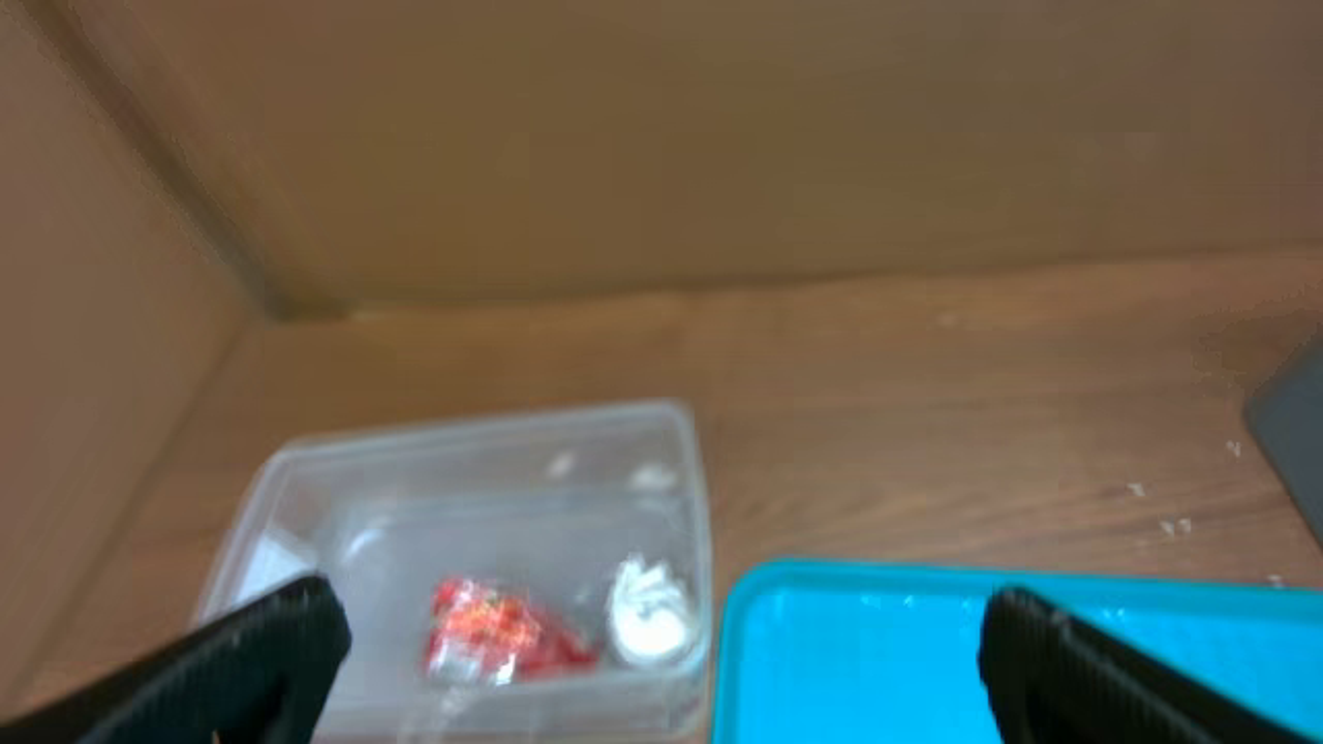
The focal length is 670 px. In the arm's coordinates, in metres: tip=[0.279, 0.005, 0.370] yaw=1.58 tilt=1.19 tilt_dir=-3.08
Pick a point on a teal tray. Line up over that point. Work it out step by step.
Teal tray: at (848, 662)
Spot straight below the gripper: below the picture
Error right in the picture ≈ 0.079 m
Error up in the picture ≈ 0.115 m
Picture right, in the arm's axes = (cos(yaw), sin(yaw)) = (cos(1.58), sin(1.58)) = (-0.009, 1.000)
Picture up, in the arm's axes = (-sin(yaw), cos(yaw)) = (-1.000, -0.009)
Move = error right * picture right + error up * picture up = 0.079 * (-0.009, 1.000) + 0.115 * (-1.000, -0.009) = (-0.116, 0.078) m
Goal = tip + move = (0.279, 0.005) + (-0.116, 0.078) = (0.163, 0.083) m
Distance to move = sqrt((-0.116)^2 + 0.078^2) = 0.140 m
Lined up before moving (within 0.02 m)? 0.140 >= 0.02, so no
